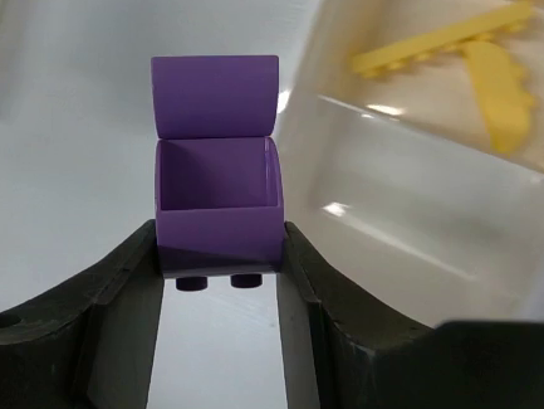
- the point at 339,344 range from camera: 64mm
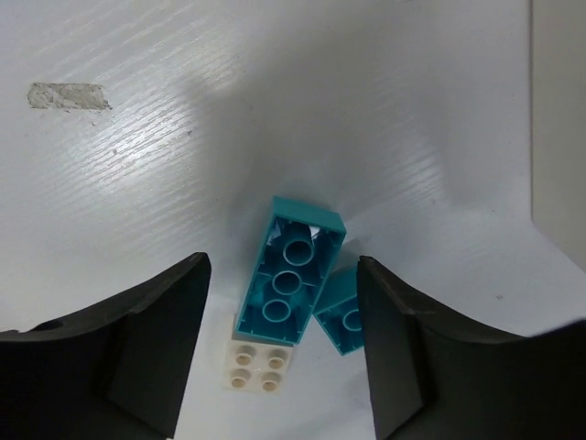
- the point at 522,306 range from camera: 200mm
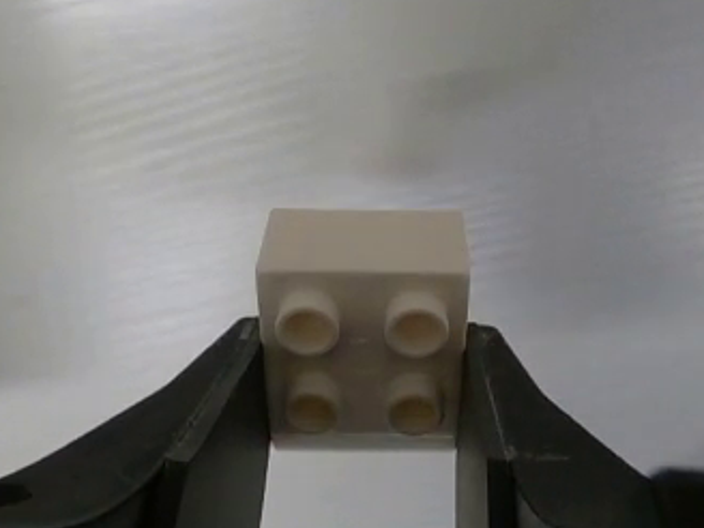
- the point at 13,215 range from camera: 209mm
